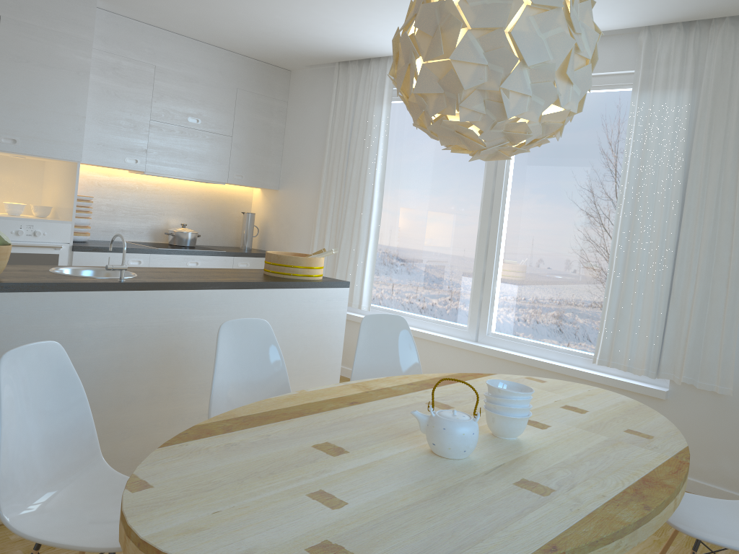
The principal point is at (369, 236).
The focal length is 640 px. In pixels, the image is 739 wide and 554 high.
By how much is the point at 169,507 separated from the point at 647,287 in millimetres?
3219

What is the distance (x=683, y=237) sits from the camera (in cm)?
368

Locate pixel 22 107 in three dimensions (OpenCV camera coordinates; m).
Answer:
(-2.29, -0.85, 4.21)

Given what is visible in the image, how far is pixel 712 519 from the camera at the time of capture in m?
2.22

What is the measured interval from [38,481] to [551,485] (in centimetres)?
141

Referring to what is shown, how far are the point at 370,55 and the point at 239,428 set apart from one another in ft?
13.1

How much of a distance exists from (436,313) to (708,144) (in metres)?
2.26

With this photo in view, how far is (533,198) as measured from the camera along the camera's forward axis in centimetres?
451

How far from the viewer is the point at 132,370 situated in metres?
3.02

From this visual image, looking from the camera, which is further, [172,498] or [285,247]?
[285,247]

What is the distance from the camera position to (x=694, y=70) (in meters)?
3.71

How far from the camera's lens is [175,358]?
10.5ft

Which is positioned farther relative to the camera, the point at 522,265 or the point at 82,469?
the point at 522,265

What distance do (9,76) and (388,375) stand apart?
3.14 m

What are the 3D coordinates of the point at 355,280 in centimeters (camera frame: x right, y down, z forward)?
(-12, 36, 529)

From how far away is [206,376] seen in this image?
3.34 metres

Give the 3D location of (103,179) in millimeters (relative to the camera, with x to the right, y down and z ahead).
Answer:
(-2194, -468, 5269)

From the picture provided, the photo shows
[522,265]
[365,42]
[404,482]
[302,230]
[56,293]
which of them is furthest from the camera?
[302,230]

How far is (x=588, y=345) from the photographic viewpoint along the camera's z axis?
4191 millimetres

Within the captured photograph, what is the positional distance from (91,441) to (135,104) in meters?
3.57

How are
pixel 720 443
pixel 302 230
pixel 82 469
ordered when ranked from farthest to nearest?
pixel 302 230 > pixel 720 443 > pixel 82 469

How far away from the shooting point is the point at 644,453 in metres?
1.98

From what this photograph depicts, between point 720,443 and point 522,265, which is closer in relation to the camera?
point 720,443
